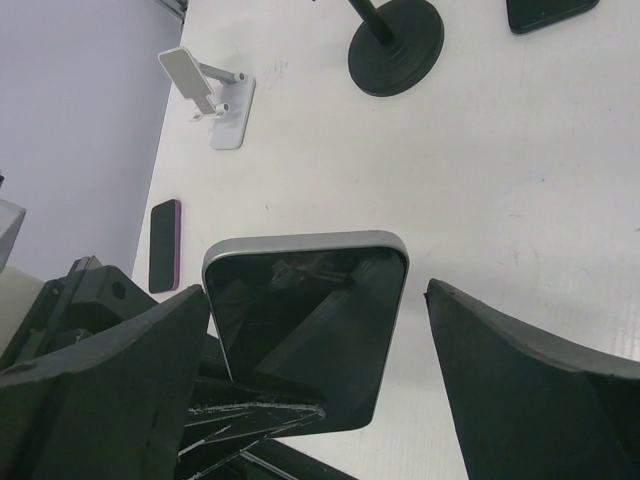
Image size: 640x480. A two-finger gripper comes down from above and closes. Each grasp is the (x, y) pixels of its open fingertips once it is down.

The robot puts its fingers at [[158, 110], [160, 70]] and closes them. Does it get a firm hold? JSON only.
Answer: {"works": false, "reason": "misses"}

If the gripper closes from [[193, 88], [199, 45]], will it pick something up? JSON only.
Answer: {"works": true}

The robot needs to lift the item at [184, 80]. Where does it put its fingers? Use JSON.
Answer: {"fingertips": [[170, 94], [191, 48]]}

